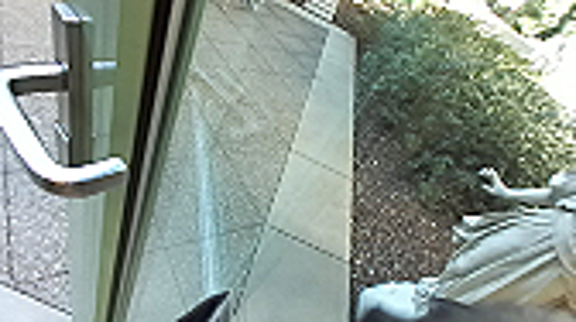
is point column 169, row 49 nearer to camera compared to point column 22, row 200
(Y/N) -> Y
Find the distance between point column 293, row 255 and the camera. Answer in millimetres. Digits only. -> 1429
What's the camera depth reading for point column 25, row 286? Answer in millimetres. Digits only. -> 1041
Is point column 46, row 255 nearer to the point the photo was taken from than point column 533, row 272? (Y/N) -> N
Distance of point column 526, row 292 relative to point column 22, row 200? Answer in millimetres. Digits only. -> 1750
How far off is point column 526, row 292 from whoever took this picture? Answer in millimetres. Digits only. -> 880
